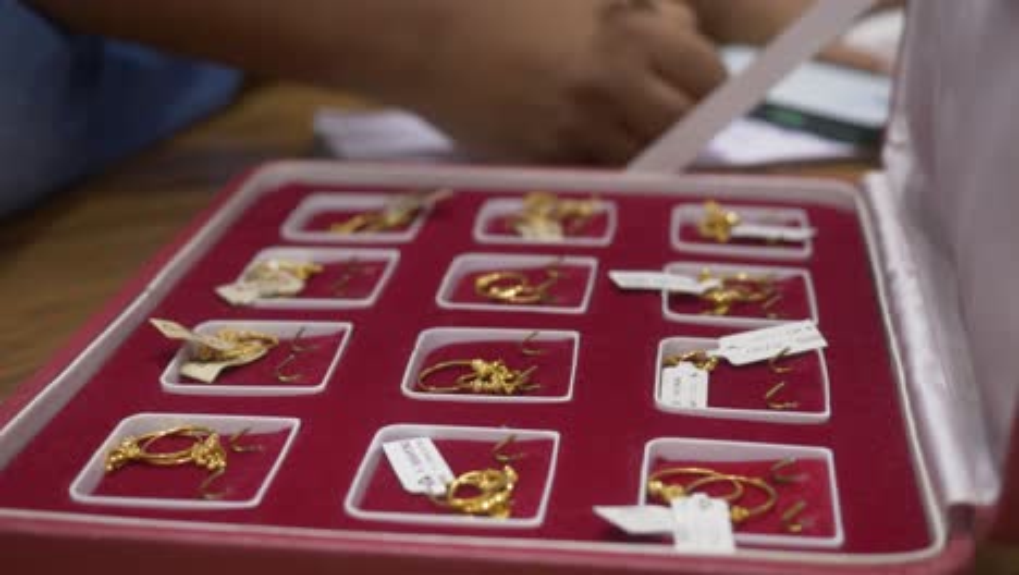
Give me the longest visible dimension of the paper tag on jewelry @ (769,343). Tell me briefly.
Looks like 2.4 cm.
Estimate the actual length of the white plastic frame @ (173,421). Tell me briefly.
Around 4.3 cm, longest side.
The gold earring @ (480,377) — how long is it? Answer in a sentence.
That's around 2.5 cm.
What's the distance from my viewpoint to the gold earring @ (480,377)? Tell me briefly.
Roughly 40.0 cm from the viewpoint.
